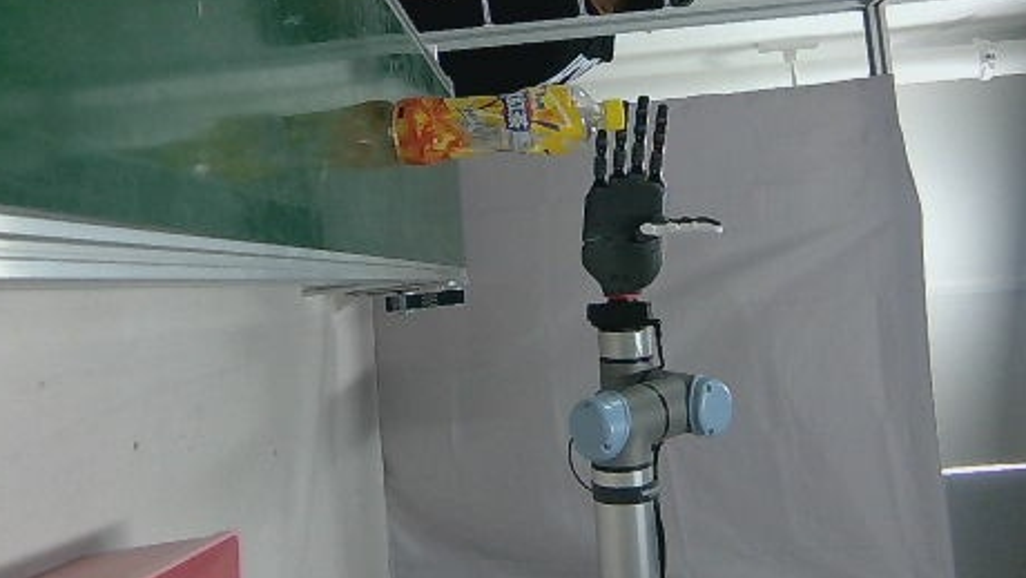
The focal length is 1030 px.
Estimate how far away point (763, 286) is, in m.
1.746
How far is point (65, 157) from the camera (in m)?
0.328
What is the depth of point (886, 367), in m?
1.718
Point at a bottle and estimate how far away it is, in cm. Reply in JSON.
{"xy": [471, 128], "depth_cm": 106.4}
